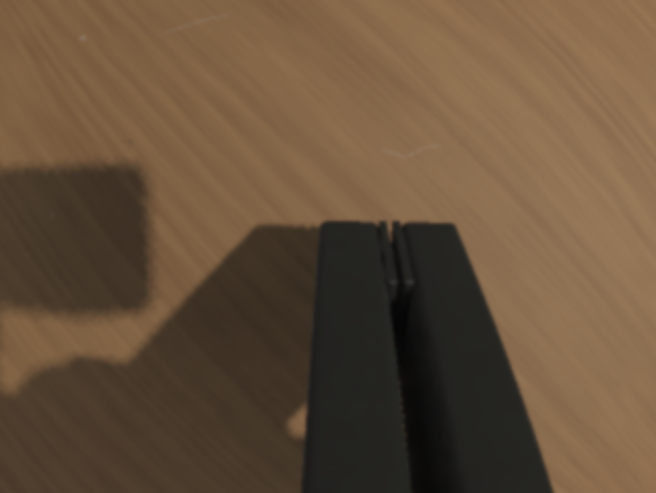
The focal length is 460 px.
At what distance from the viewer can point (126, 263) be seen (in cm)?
10.9

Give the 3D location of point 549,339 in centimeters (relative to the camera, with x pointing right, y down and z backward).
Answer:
(5.8, 2.5, -10.9)

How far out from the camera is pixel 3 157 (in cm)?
10.9

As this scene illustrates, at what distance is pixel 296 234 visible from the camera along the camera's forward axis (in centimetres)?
10.9

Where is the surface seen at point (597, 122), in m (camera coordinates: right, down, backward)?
(0.077, -0.033, -0.110)

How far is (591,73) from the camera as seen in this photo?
110 millimetres

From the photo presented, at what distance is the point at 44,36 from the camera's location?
0.11m

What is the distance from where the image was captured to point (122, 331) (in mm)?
109

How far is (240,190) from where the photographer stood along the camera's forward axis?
0.359 feet

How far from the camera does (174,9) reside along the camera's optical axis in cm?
11.0

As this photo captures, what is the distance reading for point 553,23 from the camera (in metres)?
0.11

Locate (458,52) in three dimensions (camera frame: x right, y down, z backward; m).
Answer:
(0.035, -0.051, -0.110)
